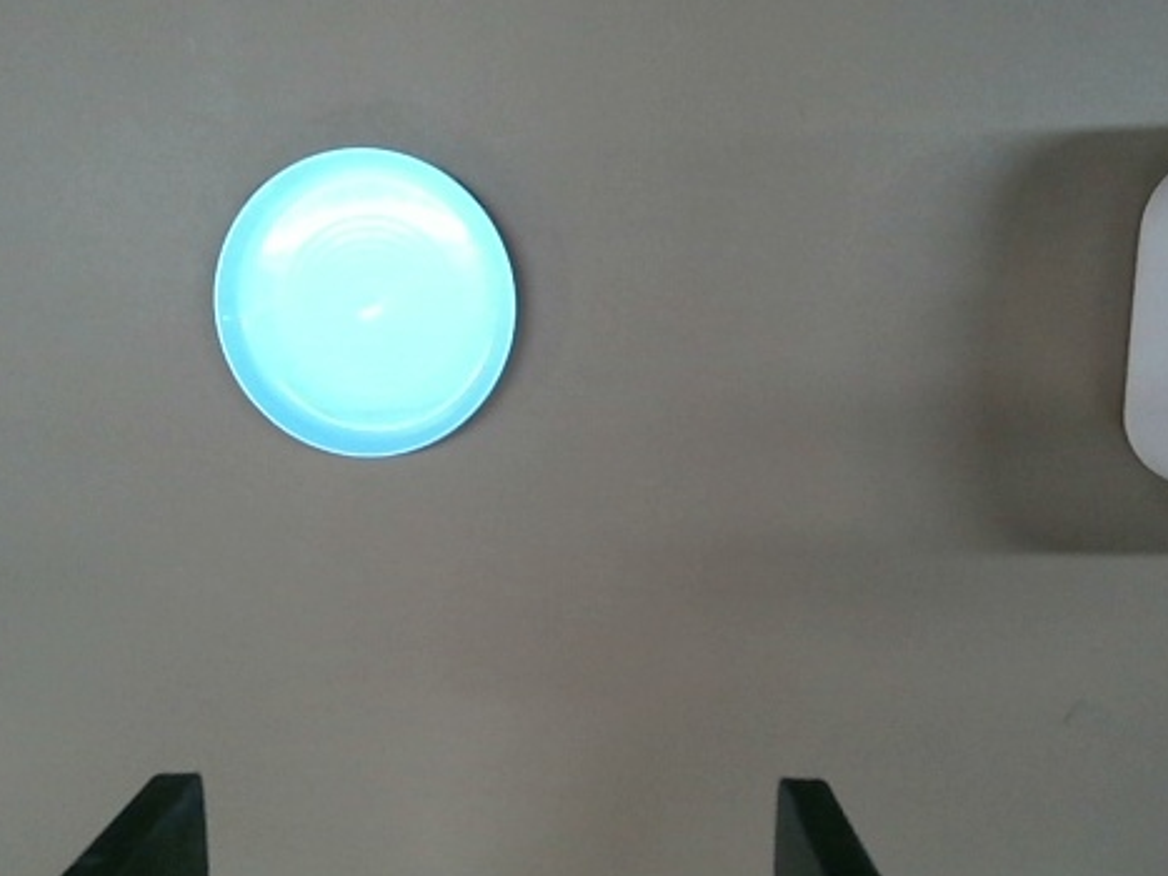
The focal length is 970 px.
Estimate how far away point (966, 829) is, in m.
0.650
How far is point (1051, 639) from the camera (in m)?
0.623
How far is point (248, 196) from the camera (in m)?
0.598
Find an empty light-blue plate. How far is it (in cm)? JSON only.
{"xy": [366, 304], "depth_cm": 60.2}
